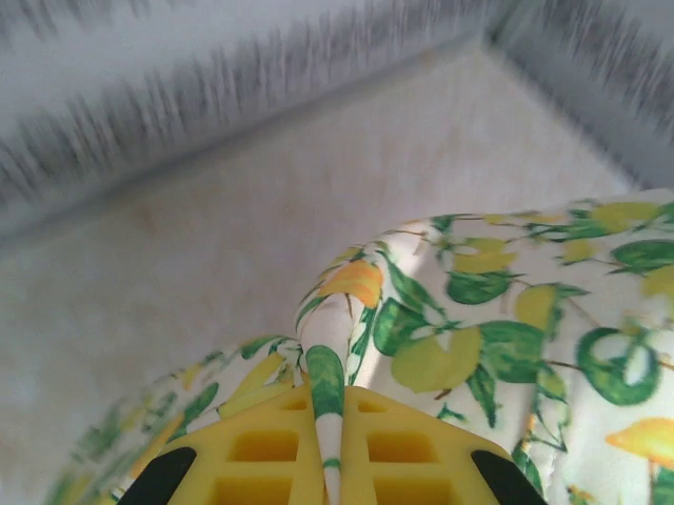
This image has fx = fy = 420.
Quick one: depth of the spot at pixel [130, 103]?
~33 cm

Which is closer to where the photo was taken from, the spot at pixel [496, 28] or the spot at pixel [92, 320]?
The spot at pixel [92, 320]

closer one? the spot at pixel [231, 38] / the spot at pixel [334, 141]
The spot at pixel [231, 38]

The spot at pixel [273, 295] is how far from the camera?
~38 cm

